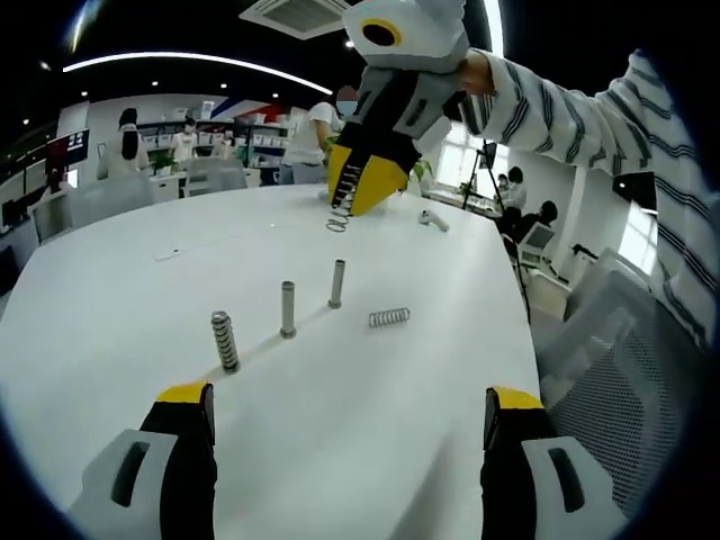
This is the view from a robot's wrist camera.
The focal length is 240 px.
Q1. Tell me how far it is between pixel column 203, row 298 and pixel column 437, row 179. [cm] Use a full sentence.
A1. The real-world distance between pixel column 203, row 298 and pixel column 437, row 179 is approximately 570.5 cm.

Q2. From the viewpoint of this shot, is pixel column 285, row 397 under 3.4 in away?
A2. No.

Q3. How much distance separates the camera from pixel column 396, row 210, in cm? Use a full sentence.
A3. Seen from the camera, pixel column 396, row 210 lies at a depth of 100.0 cm.

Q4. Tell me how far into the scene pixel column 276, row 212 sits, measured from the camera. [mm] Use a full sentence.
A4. Pixel column 276, row 212 appears at a camera distance of 678 mm.

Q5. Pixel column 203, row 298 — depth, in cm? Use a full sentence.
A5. Along the camera's viewing axis, pixel column 203, row 298 is 25.4 cm out.

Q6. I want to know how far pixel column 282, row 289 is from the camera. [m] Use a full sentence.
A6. From where the picture was taken, pixel column 282, row 289 is about 0.203 m away.

